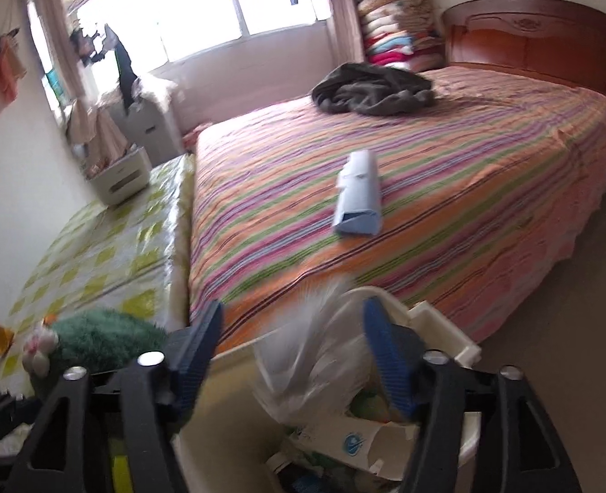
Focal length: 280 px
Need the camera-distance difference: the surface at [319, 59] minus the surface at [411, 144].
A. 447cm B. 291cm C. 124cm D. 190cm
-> D
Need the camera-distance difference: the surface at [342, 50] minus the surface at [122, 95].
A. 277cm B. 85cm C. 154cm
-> B
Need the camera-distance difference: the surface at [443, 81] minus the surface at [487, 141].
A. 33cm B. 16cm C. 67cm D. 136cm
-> C
